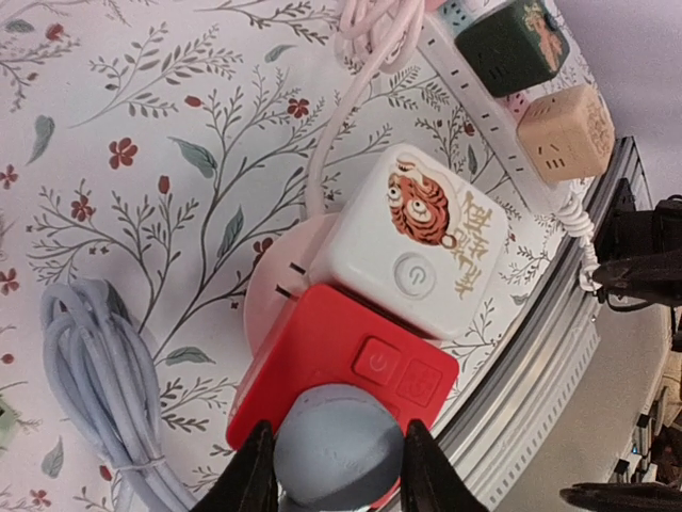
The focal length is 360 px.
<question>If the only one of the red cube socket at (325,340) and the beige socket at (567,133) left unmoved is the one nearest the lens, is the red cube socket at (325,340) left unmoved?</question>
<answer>Yes</answer>
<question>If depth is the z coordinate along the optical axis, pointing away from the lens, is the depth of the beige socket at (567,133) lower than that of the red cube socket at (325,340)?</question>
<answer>No</answer>
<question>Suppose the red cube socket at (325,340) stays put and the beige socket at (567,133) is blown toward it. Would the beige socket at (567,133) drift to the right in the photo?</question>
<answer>No</answer>
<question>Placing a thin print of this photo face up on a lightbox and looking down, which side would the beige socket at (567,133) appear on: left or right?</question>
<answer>Right</answer>
